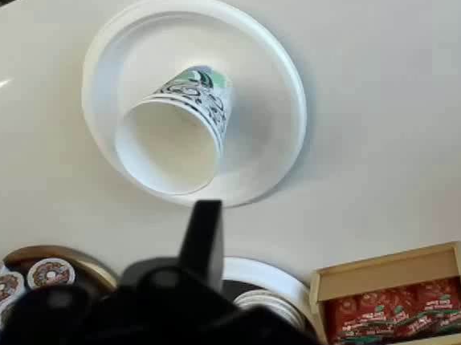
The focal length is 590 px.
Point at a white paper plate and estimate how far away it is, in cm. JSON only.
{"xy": [173, 32], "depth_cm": 55.7}
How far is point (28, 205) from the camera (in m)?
0.692
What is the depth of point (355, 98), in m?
0.560
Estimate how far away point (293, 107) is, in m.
0.562
